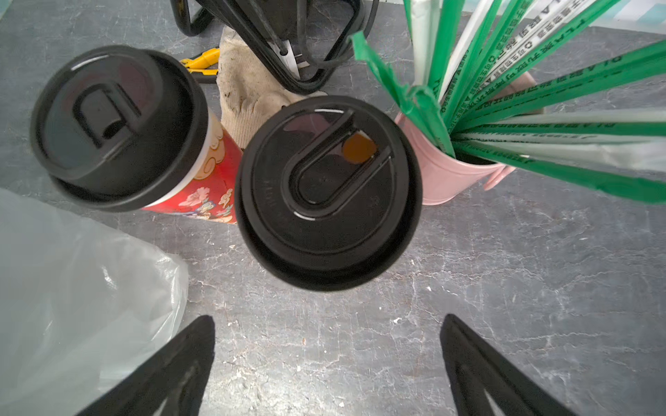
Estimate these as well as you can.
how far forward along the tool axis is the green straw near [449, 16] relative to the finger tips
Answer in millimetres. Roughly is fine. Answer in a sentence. Moving straight along its axis, the tool tip reaches the level of the green straw near [449, 16] after 51 mm.
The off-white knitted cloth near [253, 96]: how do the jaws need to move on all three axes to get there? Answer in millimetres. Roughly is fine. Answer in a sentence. The hand-frame displacement from the fingertips to the off-white knitted cloth is 105 mm to the left, 66 mm up and 285 mm forward.
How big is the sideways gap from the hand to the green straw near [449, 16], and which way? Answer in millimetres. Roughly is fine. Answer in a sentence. The lateral shift required before the jaws line up with the green straw near [449, 16] is 47 mm to the right.
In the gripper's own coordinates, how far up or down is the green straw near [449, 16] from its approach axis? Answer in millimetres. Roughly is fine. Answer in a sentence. Measured in the wrist cam image, the green straw near [449, 16]'s vertical distance from the end effector's aim line is 108 mm up.
